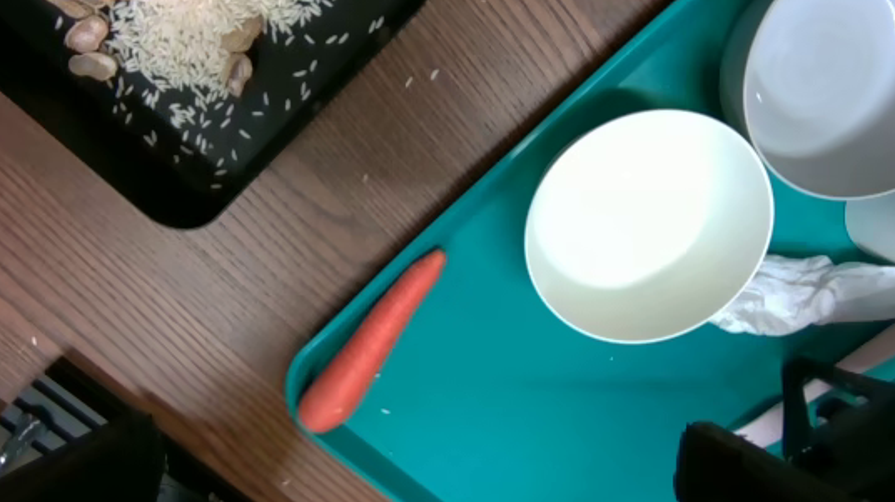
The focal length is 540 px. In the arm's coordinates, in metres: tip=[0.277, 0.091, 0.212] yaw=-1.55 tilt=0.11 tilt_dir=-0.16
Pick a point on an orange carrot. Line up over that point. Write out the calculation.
Orange carrot: pixel (336, 392)
Spot straight below the gripper: (413, 175)
Error right in the picture ≈ -0.044 m
Error up in the picture ≈ -0.122 m
Picture right, in the arm's axes = (cos(yaw), sin(yaw)) = (cos(-1.55), sin(-1.55)) = (0.021, -1.000)
Picture up, in the arm's axes = (-sin(yaw), cos(yaw)) = (1.000, 0.021)
Move = error right × picture right + error up × picture up = -0.044 × (0.021, -1.000) + (-0.122) × (1.000, 0.021) = (-0.123, 0.041) m
Target = tip + move = (0.277, 0.091) + (-0.123, 0.041) = (0.154, 0.132) m
Length of the move = √((-0.123)² + 0.041²) = 0.130 m
Lined up already (within 0.02 m)? 0.130 ≥ 0.02, so no
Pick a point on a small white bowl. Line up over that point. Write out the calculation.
Small white bowl: pixel (650, 215)
Spot straight below the gripper: (413, 175)
Error right in the picture ≈ 0.131 m
Error up in the picture ≈ -0.019 m
Picture right, in the arm's axes = (cos(yaw), sin(yaw)) = (cos(-1.55), sin(-1.55)) = (0.021, -1.000)
Picture up, in the arm's axes = (-sin(yaw), cos(yaw)) = (1.000, 0.021)
Move = error right × picture right + error up × picture up = 0.131 × (0.021, -1.000) + (-0.019) × (1.000, 0.021) = (-0.016, -0.131) m
Target = tip + move = (0.277, 0.091) + (-0.016, -0.131) = (0.261, -0.040) m
Length of the move = √((-0.016)² + (-0.131)²) = 0.132 m
Lined up already (within 0.02 m)? 0.132 ≥ 0.02, so no
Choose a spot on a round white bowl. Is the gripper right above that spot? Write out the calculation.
Round white bowl: pixel (844, 97)
Spot straight below the gripper: (413, 175)
Error right in the picture ≈ 0.224 m
Error up in the picture ≈ 0.046 m
Picture right, in the arm's axes = (cos(yaw), sin(yaw)) = (cos(-1.55), sin(-1.55)) = (0.021, -1.000)
Picture up, in the arm's axes = (-sin(yaw), cos(yaw)) = (1.000, 0.021)
Move = error right × picture right + error up × picture up = 0.224 × (0.021, -1.000) + 0.046 × (1.000, 0.021) = (0.051, -0.223) m
Target = tip + move = (0.277, 0.091) + (0.051, -0.223) = (0.328, -0.132) m
Length of the move = √(0.051² + (-0.223)²) = 0.229 m
Lined up (within 0.02 m)? 0.229 ≥ 0.02, so no
